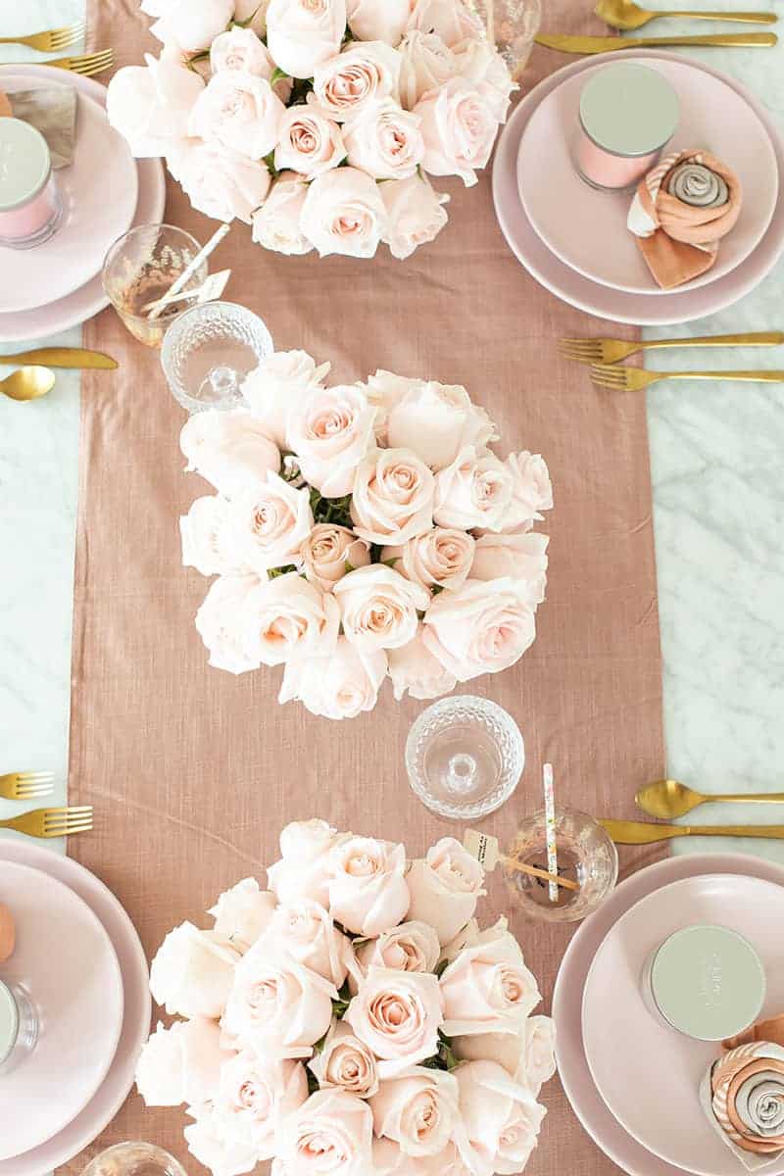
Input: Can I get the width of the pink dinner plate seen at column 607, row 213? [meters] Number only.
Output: 0.226
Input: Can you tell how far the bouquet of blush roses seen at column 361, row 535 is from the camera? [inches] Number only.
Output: 49.3
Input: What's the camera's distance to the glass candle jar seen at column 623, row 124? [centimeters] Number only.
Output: 155.5
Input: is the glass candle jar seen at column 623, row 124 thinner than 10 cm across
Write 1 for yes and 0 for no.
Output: 1
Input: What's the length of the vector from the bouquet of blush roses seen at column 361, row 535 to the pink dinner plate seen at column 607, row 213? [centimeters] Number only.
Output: 50.2
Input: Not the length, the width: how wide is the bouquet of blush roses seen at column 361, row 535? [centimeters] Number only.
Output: 27.3
